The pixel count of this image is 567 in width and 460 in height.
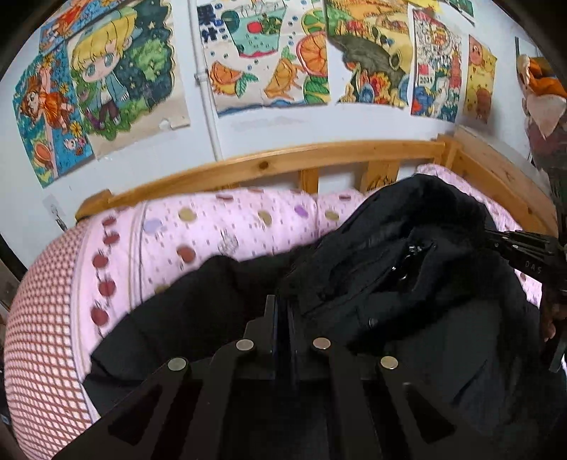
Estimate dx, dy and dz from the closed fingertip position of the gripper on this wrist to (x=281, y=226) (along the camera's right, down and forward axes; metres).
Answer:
(-0.001, -0.057, 0.125)

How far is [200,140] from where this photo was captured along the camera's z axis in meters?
0.420

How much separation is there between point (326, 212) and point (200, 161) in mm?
331

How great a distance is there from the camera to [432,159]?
1.778 feet

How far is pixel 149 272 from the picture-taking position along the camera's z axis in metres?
0.172

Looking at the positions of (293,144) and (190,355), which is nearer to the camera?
(190,355)

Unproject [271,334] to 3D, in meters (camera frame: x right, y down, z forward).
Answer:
(-0.004, 0.035, 0.082)

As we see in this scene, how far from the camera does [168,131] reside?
14.96 inches

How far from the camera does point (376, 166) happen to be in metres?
0.517

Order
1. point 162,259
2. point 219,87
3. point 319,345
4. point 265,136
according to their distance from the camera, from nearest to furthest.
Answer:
1. point 319,345
2. point 162,259
3. point 219,87
4. point 265,136

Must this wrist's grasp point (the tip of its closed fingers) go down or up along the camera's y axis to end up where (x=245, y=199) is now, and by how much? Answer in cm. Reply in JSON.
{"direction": "up", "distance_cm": 8.9}

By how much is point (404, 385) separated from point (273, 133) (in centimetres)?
51.1

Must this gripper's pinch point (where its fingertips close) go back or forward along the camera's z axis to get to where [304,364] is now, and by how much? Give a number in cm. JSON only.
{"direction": "back", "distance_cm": 6.2}

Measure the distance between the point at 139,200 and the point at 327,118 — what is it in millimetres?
481

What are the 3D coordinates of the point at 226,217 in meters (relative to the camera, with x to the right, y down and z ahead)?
(-0.060, -0.031, 0.232)

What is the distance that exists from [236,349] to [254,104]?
473mm

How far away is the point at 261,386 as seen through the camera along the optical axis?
2.51 inches

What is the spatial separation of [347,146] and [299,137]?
4.51 inches

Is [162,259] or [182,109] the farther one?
[182,109]

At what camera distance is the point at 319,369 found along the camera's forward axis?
0.066m

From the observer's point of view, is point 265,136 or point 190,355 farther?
point 265,136

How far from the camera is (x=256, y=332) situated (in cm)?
8.4

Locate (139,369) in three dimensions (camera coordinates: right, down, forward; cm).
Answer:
(-9.5, 8.2, 10.6)

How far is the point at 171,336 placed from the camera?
13.7cm

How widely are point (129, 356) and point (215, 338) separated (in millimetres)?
68

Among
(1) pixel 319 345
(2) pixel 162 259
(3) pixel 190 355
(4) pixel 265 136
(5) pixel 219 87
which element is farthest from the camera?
(4) pixel 265 136

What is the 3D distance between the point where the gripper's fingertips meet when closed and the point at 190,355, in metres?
0.078
